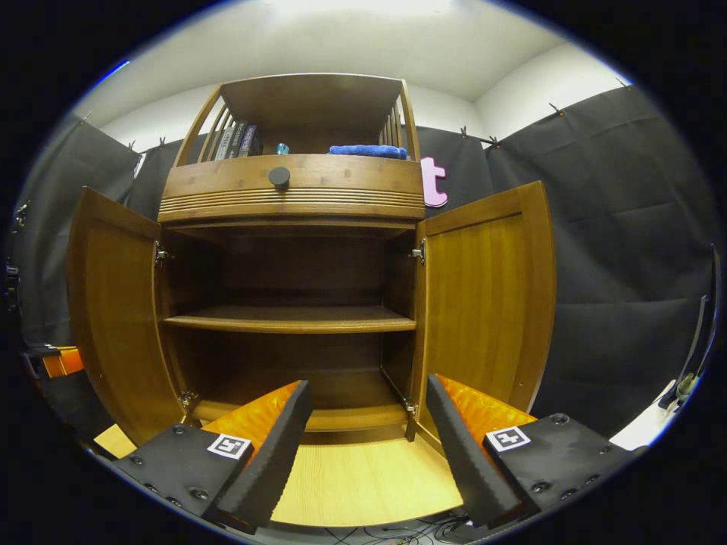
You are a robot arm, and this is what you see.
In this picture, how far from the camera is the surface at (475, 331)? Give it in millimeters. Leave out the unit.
325

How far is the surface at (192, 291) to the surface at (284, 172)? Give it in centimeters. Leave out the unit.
44.8

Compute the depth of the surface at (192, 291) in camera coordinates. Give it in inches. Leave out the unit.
21.5

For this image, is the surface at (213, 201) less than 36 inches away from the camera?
yep

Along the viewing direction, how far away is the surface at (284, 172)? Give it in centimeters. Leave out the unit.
39.3

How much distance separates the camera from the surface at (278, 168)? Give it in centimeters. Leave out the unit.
39.0

